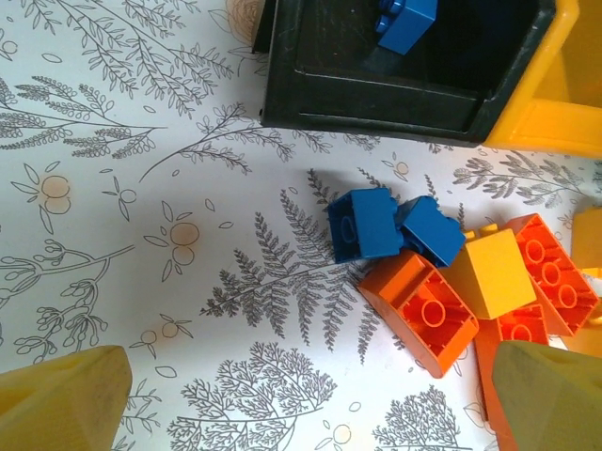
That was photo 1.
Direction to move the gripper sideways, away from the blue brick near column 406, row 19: left.
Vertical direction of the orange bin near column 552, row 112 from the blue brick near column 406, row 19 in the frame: down
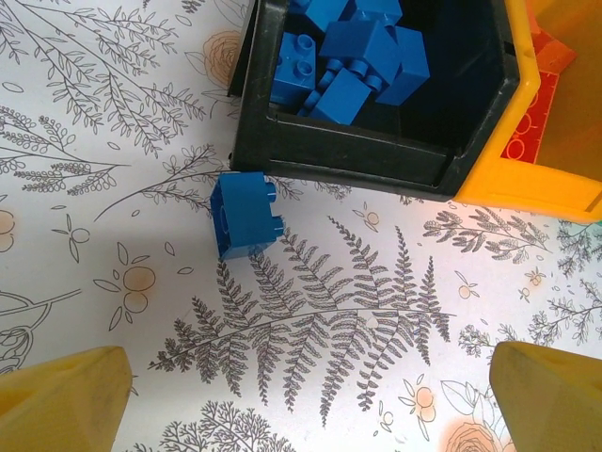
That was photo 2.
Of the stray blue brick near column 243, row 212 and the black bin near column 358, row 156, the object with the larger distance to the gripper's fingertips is the black bin.
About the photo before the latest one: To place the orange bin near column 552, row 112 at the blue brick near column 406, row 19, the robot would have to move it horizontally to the left in the image.
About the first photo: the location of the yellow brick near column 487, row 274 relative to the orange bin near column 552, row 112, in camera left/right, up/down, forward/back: 1.7 in left, 3.3 in down and 0.6 in back
